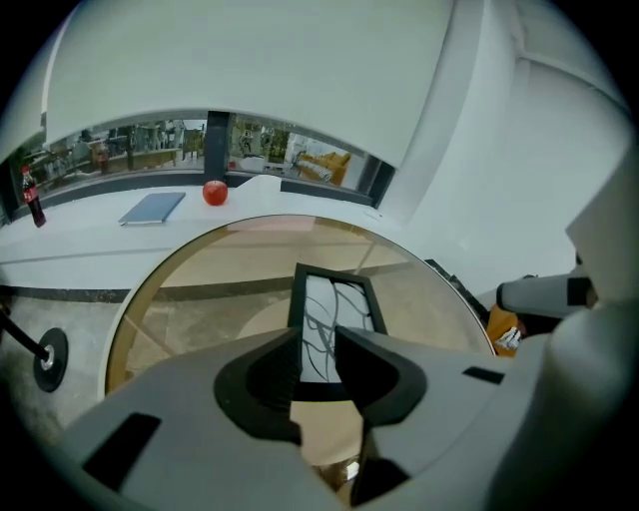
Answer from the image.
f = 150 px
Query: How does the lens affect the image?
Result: Fisheye distortion with dark corners
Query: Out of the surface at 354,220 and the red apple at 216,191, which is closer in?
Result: The red apple at 216,191
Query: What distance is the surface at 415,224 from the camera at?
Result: ~31.3 in
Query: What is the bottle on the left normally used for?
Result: It is used for holding a drink.
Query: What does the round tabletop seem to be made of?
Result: Transparent, tinted glass
